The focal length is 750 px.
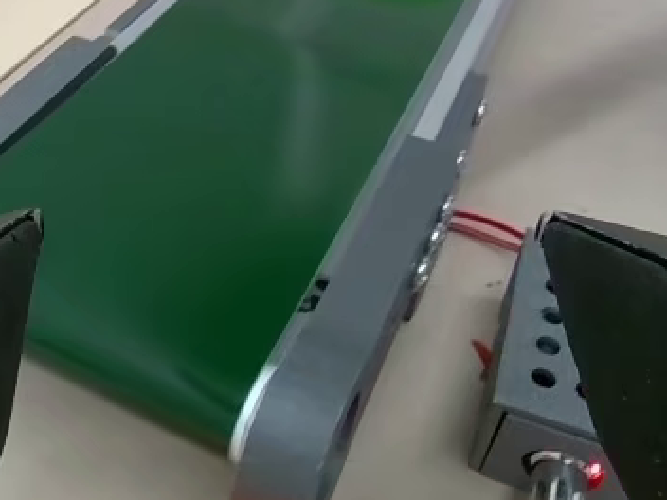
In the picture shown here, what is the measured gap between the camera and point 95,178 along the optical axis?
0.167 m

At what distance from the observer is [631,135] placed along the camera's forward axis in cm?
27.8

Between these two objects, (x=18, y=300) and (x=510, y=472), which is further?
(x=510, y=472)

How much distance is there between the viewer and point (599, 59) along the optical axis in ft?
1.008

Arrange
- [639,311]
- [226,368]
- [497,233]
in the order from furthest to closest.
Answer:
[497,233]
[226,368]
[639,311]

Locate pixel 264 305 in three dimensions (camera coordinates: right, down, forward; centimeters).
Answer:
(-1.4, 1.1, 14.7)

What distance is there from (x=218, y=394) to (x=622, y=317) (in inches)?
2.80

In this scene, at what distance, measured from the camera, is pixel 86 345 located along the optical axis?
0.141 meters

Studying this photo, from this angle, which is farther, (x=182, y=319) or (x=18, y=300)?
(x=182, y=319)

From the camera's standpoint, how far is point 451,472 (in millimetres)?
191

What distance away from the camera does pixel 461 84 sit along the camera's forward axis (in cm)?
19.6

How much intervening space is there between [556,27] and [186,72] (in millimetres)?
187

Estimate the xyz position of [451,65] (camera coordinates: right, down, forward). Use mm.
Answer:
(31, -49, 202)

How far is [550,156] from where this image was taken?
0.884ft

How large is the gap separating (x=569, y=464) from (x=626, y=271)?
98 mm

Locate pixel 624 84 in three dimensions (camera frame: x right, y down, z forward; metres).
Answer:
(0.110, -0.064, 0.298)

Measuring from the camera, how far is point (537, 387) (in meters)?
0.174

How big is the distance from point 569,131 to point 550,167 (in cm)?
2.2

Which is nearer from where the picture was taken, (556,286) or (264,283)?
(556,286)

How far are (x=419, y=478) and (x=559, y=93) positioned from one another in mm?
166

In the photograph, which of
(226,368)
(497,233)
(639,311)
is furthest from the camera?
(497,233)

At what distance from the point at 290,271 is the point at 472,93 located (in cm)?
7.9

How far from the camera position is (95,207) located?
16.1 centimetres
